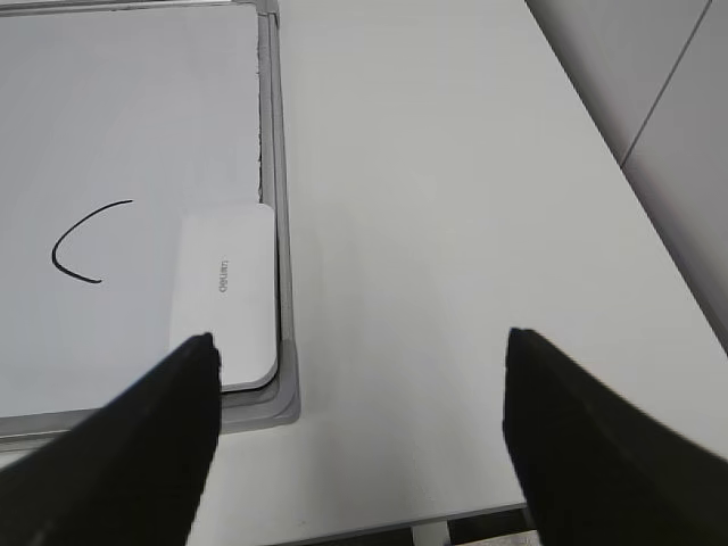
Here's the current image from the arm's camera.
> Where in the image do you see a white table, and how far from the camera (in centimeters)?
[455, 204], 42.8 cm
> How far is the spot at pixel [672, 107] to the spot at pixel [75, 330]?
44.6 cm.
